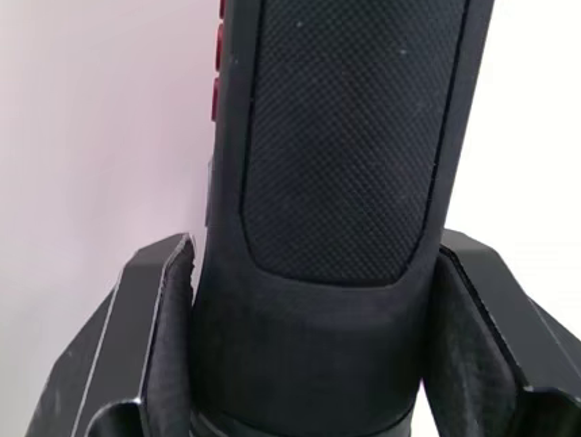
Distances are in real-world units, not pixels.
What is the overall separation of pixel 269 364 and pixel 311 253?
17 mm

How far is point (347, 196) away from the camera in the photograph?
6.8cm

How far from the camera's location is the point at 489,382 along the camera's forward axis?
0.07m

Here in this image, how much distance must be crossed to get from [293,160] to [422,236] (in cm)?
2.1

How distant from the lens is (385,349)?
0.07 meters

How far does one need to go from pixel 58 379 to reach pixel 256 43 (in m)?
0.05

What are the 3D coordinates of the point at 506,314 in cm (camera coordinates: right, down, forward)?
(2.7, 1.2, 6.7)

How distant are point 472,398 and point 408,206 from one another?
2.6cm

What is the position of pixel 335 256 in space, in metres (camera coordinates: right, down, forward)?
(0.006, 0.005, 0.070)

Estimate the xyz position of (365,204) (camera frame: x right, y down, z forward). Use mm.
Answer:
(10, -2, 68)

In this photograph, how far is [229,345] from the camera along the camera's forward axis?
7.4 centimetres

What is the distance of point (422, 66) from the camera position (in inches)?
2.58

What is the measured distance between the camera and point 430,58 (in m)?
0.07

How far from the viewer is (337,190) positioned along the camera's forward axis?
67 millimetres

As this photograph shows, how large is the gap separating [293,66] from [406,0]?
0.01 m

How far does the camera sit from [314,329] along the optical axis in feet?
0.23

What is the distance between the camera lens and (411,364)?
79mm
